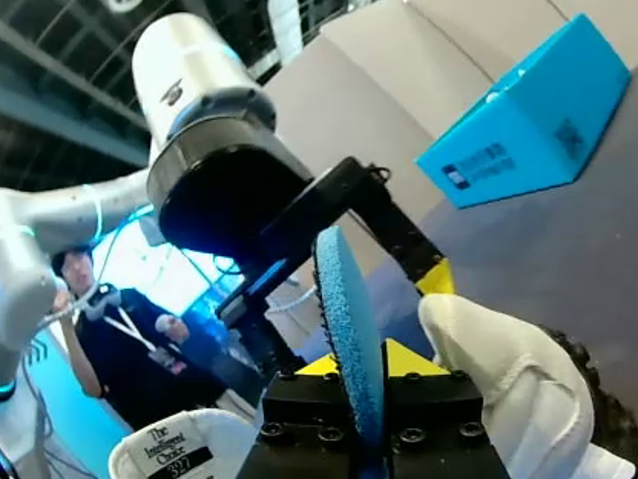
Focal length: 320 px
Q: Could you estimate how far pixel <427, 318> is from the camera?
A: ~111 millimetres.
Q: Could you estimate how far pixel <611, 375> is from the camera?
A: ~111 millimetres.
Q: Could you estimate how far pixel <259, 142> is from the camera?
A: ~149 millimetres.
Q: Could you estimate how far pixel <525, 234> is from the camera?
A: ~323 millimetres.
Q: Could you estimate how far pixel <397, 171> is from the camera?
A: ~1820 millimetres.
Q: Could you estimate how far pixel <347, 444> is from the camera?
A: ~66 millimetres.
